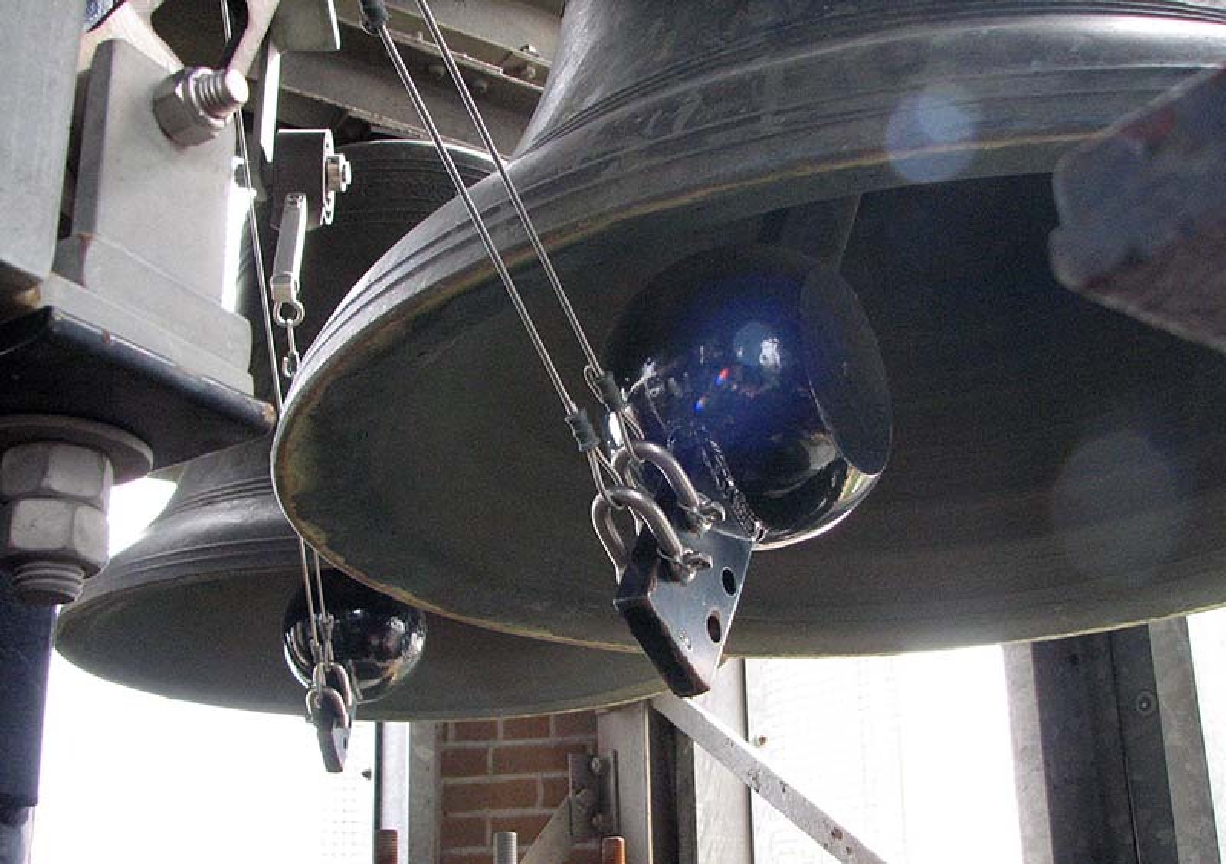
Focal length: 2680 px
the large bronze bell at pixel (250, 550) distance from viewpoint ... 286.9 cm
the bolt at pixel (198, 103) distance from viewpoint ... 193.0 cm
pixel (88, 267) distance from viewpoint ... 183.6 cm
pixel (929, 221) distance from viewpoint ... 244.0 cm
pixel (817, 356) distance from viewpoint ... 213.7 cm
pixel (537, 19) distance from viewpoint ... 355.1 cm
